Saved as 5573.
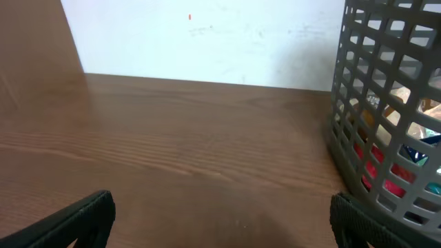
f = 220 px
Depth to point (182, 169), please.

~34.4 cm

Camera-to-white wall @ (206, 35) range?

~56.9 cm

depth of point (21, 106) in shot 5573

~50.9 cm

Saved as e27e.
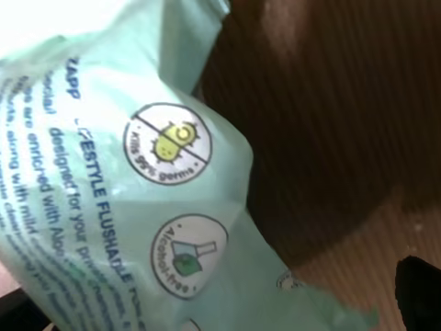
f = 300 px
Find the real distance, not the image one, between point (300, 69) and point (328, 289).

~9.3 cm

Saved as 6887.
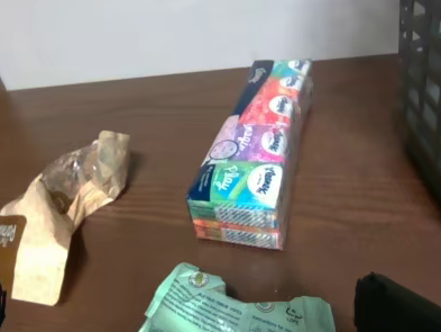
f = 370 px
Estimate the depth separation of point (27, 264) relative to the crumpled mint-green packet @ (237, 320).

~8.1 cm

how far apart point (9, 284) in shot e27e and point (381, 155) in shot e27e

~13.8 cm

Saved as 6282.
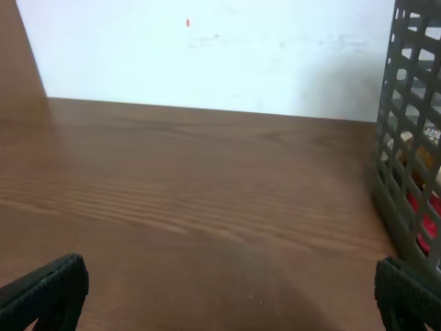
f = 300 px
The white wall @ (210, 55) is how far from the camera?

~58.0 cm

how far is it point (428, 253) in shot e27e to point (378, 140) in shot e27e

~6.3 cm

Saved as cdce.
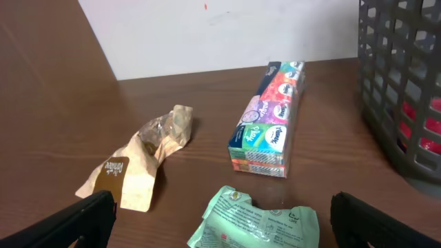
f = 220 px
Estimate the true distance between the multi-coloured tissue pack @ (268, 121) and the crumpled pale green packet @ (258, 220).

~14.7 cm

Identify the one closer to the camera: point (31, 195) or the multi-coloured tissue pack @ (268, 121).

the multi-coloured tissue pack @ (268, 121)

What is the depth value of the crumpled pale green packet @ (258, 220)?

~19.6 cm

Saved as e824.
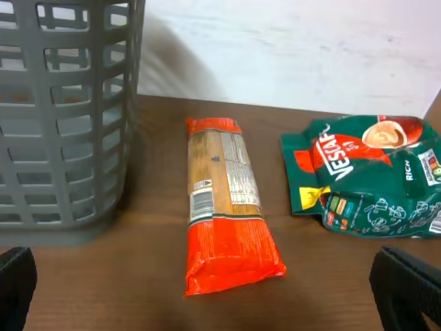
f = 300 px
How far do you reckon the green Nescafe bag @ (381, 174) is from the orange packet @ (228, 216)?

~18.2 cm

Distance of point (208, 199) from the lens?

~32.1 cm

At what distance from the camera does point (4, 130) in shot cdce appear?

~44.6 cm

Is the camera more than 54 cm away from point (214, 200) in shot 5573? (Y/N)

N

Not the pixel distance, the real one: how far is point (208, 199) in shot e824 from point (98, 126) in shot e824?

~14.8 cm

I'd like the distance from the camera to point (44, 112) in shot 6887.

~58.8 cm

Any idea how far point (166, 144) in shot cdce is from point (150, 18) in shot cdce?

~41.6 cm

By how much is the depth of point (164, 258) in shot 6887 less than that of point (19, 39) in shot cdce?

16.4 cm

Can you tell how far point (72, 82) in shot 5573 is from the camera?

~63.2 cm

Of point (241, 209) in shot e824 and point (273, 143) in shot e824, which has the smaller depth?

point (241, 209) in shot e824

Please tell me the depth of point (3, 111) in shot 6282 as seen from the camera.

~60.5 cm

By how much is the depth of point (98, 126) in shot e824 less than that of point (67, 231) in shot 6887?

9.7 cm

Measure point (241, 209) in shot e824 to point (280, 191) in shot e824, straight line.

~10.9 cm

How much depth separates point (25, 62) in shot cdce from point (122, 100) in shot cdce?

~11.8 cm

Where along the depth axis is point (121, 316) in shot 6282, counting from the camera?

~25.6 cm

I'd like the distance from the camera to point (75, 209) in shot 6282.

~37.3 cm

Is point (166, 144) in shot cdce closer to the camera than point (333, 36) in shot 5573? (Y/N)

Y

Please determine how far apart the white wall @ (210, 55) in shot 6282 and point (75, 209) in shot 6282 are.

~37.4 cm

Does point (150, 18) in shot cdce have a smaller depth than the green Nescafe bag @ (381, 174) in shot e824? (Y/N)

N

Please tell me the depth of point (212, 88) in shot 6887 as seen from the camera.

~56.5 cm

